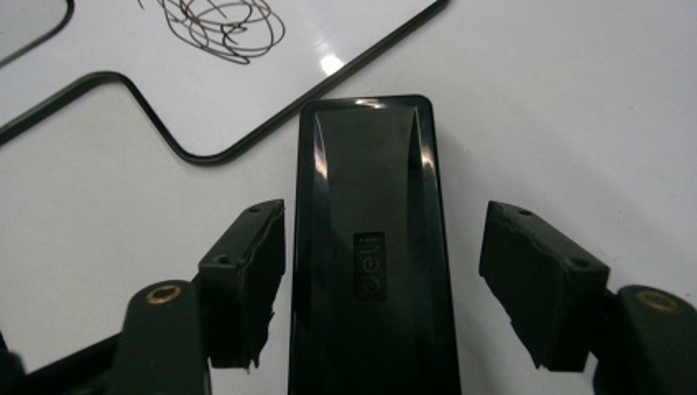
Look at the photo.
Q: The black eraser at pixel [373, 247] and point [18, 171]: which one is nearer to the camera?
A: the black eraser at pixel [373, 247]
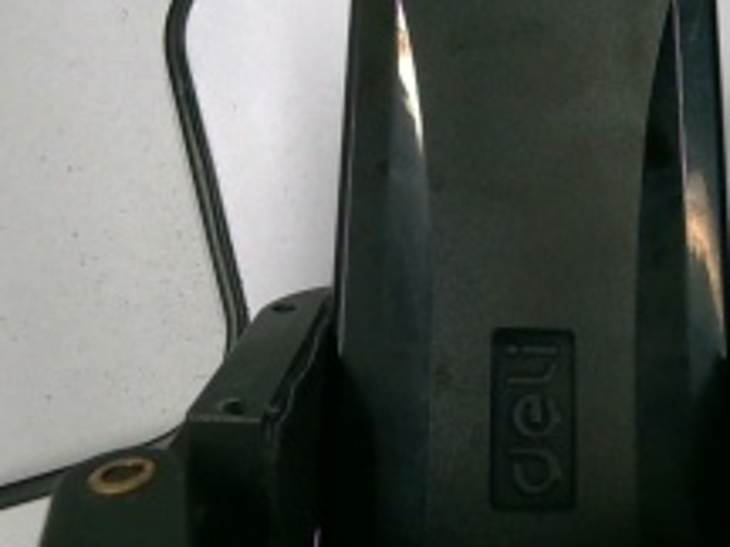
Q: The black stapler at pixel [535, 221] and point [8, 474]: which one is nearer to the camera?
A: the black stapler at pixel [535, 221]
